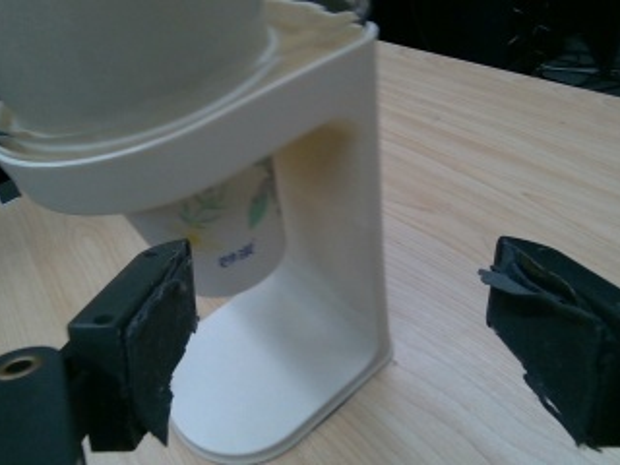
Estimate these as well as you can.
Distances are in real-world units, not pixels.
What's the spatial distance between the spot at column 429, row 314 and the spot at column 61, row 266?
Best guess: 304 mm.
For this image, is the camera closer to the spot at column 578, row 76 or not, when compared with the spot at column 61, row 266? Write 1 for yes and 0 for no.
0
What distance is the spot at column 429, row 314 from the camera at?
Around 272 mm.
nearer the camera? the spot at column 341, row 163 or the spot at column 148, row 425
The closer one is the spot at column 148, row 425.
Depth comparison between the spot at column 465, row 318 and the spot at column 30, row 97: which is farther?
The spot at column 465, row 318, it's more distant.
